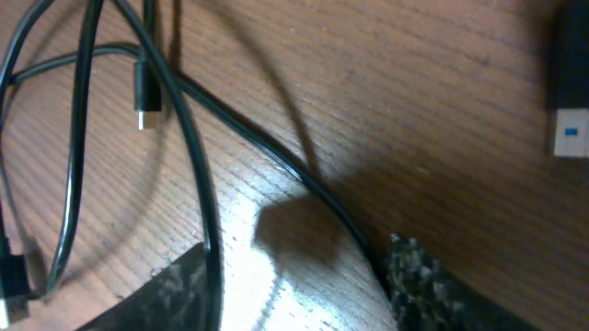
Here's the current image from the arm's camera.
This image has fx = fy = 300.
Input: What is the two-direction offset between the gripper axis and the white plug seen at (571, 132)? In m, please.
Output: right: 0.077 meters, up: 0.045 meters
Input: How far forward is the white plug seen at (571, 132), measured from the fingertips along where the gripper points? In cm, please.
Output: 0.6 centimeters
